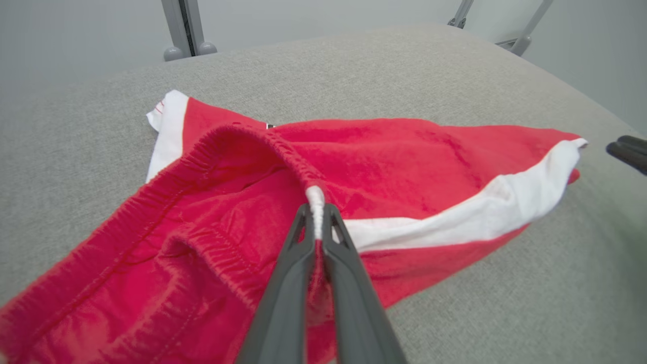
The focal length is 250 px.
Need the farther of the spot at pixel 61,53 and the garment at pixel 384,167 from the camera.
The spot at pixel 61,53, I'd say.

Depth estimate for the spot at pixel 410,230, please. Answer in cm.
That's 13.5 cm.

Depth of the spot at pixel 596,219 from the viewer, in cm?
Maybe 21.3 cm.

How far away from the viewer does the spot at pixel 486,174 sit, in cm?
The camera is 16.4 cm from the spot at pixel 486,174.

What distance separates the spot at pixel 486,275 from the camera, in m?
0.154 m.

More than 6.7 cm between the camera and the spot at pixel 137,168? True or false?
True

